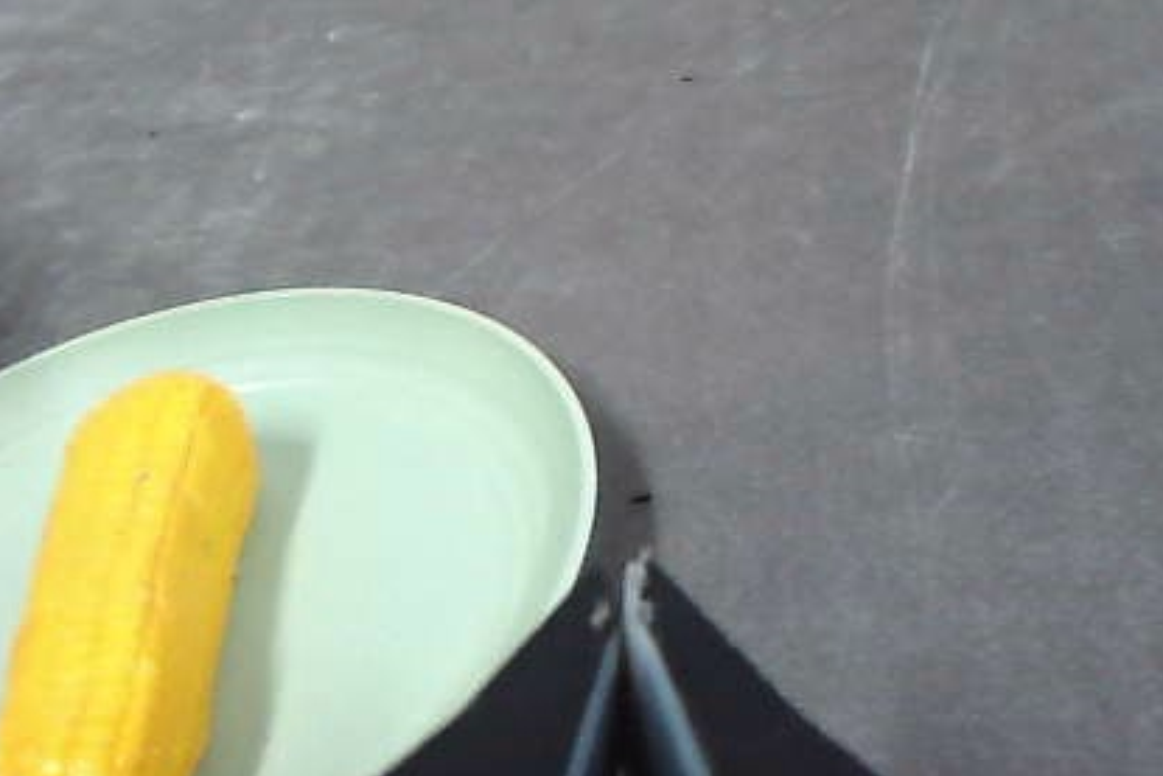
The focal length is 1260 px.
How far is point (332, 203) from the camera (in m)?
0.47
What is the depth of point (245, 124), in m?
0.54
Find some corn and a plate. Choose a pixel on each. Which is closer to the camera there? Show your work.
Corn: at (102, 732), depth ≈ 22.9 cm
Plate: at (418, 536), depth ≈ 30.6 cm
Comparison: 22.9 < 30.6
Answer: corn
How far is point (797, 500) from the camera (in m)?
0.30
